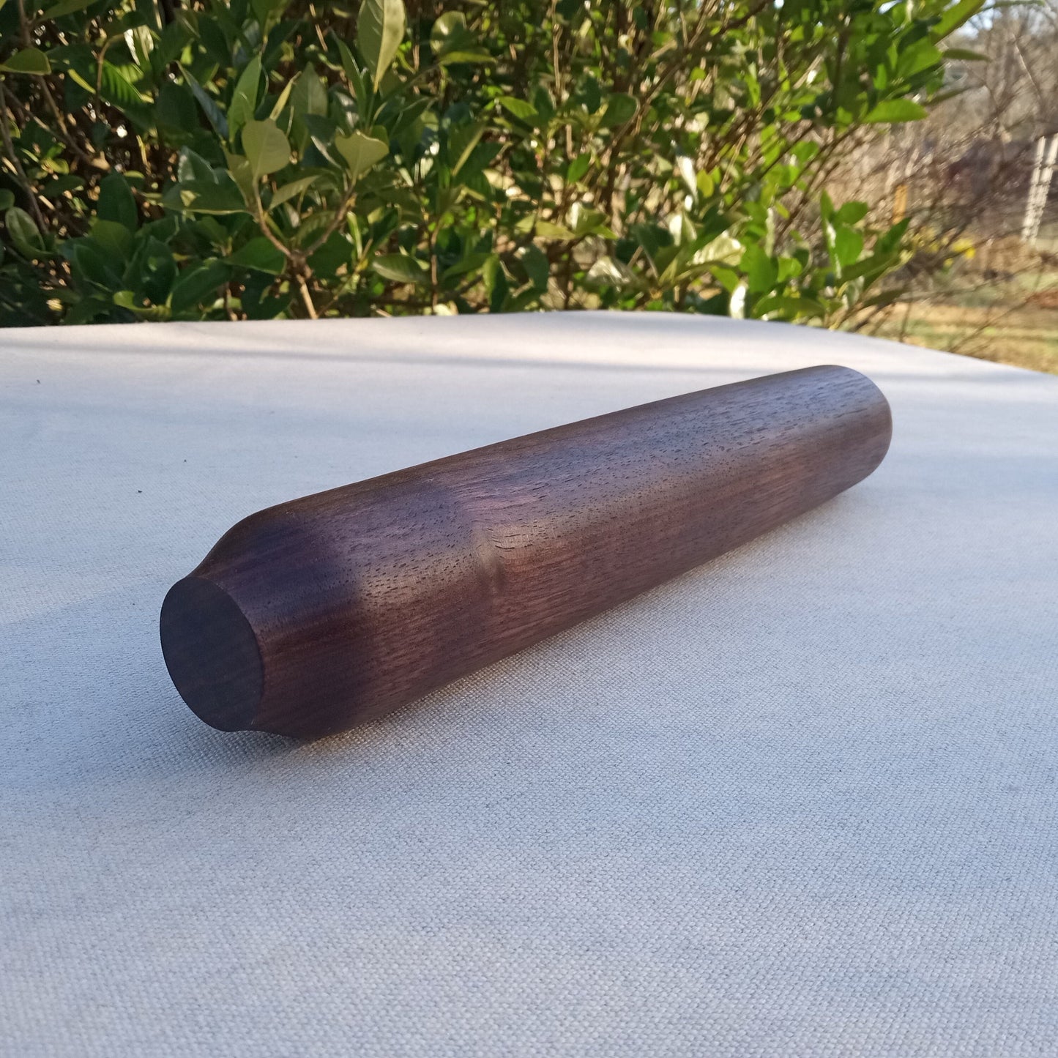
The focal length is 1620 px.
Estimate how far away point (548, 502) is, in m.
0.464
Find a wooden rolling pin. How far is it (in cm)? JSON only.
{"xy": [499, 547], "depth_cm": 44.4}
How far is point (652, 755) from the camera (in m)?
0.425
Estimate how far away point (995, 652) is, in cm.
48.9
